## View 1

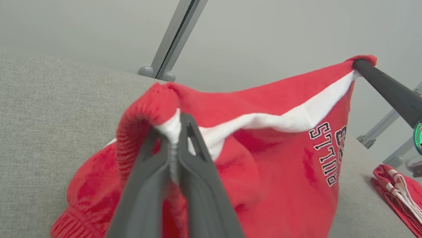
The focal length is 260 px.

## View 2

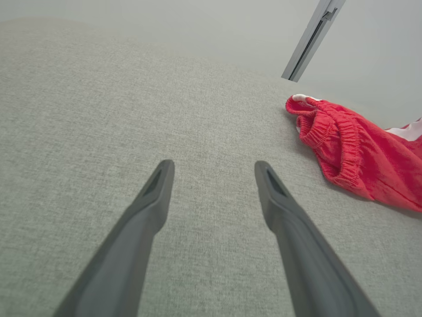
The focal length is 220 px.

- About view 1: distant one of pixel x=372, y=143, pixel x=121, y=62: pixel x=372, y=143
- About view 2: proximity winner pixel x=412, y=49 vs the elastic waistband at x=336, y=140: elastic waistband at x=336, y=140
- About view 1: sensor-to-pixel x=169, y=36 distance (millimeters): 668
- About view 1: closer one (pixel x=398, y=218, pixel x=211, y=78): pixel x=398, y=218
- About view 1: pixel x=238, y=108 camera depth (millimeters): 149
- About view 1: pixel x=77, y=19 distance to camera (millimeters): 548
